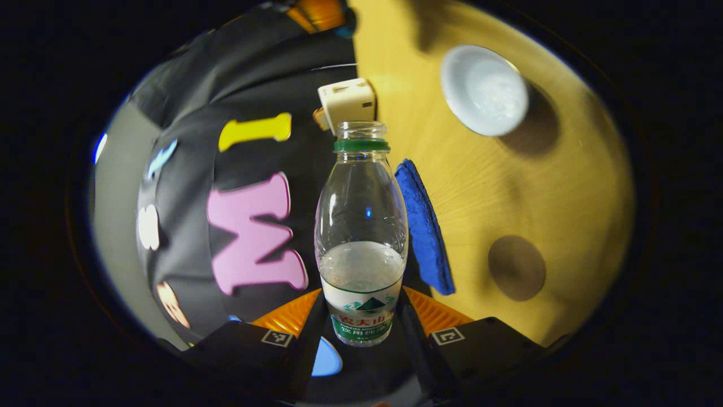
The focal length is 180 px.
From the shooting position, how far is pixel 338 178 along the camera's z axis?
95 mm

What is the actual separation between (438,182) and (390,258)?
22.5 cm

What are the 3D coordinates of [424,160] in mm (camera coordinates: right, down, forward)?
(117, -96, 306)

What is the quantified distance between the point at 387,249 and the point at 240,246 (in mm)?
454

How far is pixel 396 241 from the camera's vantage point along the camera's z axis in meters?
0.099

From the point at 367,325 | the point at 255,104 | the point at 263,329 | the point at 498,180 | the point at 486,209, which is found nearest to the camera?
the point at 263,329

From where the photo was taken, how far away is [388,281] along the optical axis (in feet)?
0.322

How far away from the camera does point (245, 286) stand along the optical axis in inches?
13.99

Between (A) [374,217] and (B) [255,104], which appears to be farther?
(B) [255,104]

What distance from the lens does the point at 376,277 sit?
0.096m

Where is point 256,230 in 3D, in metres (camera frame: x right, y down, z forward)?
(-0.271, 0.069, 0.412)

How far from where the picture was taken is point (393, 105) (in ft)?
1.134

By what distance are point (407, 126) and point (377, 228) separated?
311mm

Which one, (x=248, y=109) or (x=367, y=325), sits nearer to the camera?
(x=367, y=325)

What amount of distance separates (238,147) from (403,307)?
686 mm

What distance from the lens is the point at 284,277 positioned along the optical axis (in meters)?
0.376

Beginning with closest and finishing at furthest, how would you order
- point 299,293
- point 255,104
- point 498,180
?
point 498,180 < point 299,293 < point 255,104

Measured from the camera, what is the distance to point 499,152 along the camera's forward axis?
12.1cm

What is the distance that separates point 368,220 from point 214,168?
67.0 centimetres

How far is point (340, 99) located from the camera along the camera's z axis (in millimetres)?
396

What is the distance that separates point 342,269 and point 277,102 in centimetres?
62.3

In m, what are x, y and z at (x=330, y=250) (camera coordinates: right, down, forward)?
(-0.017, 0.028, 0.098)

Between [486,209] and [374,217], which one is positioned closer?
[374,217]
